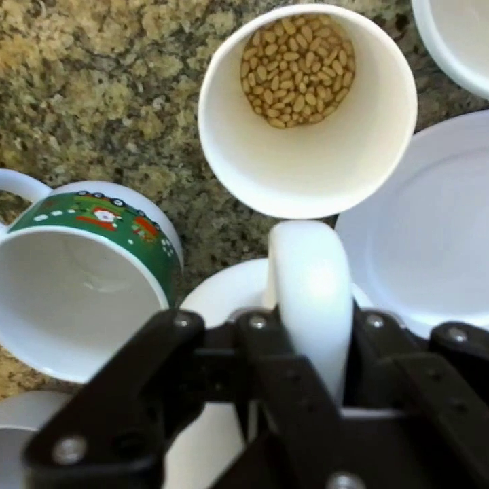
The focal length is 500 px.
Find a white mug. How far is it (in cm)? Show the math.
Location: (77, 272)
Opposite edges: (50, 375), (74, 182)
Span in pixels = √((74 − 50)² + (375 − 182)²) = 194 px
Physical span ≈ 12.7 cm
Distance from the camera = focal length × physical span ÷ span in pixels = 500 × 12.7 ÷ 194 = 32.7 cm
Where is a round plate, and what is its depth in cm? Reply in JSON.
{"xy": [487, 240], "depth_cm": 33.6}
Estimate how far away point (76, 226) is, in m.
0.265
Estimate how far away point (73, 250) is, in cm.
35.3
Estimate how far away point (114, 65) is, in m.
0.303
